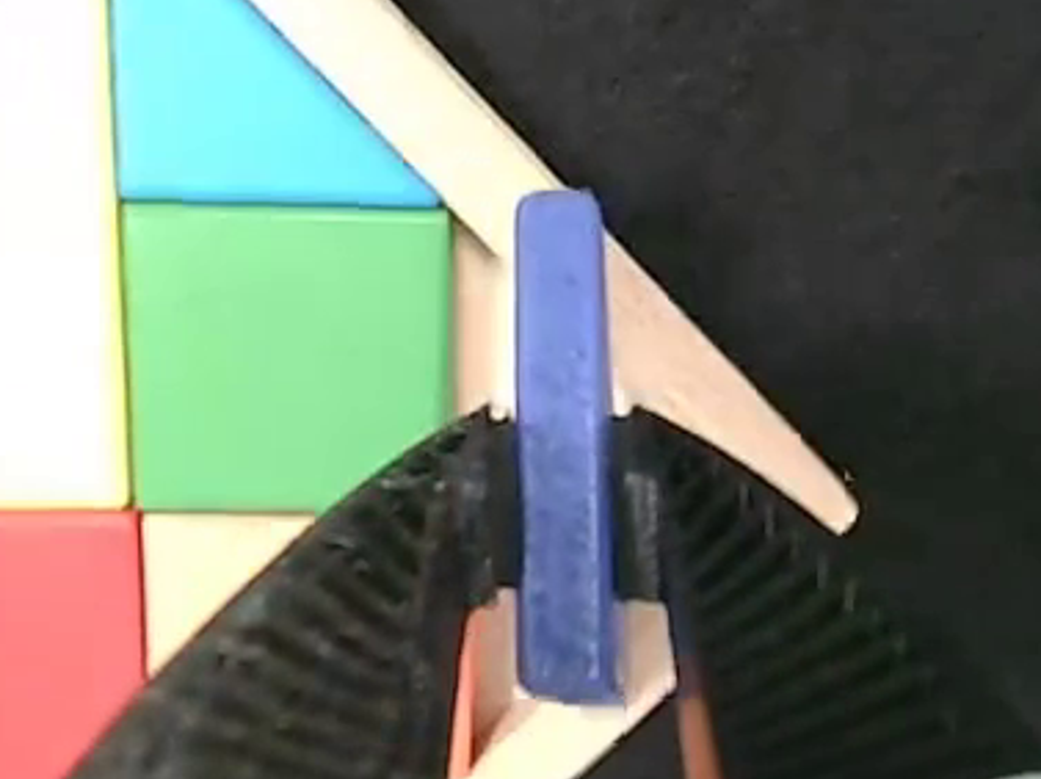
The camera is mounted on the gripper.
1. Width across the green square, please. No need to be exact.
Around 36 mm.
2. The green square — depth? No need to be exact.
Around 144 mm.
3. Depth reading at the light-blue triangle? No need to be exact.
Around 141 mm.
